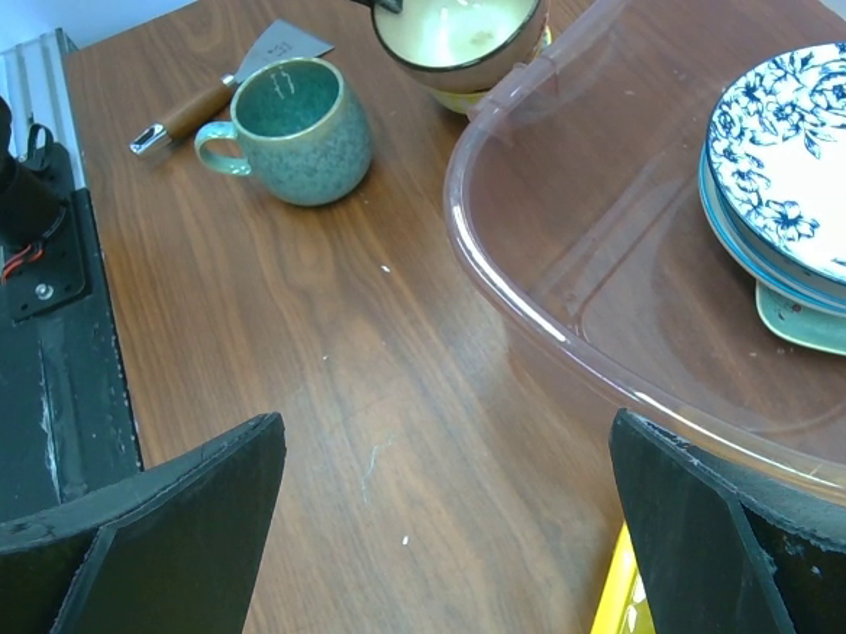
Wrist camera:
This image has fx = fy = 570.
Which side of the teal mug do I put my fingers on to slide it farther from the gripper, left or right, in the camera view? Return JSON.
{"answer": "right"}
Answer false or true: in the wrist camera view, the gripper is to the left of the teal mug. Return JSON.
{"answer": "false"}
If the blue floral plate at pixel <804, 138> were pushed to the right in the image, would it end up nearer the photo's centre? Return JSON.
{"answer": "no"}
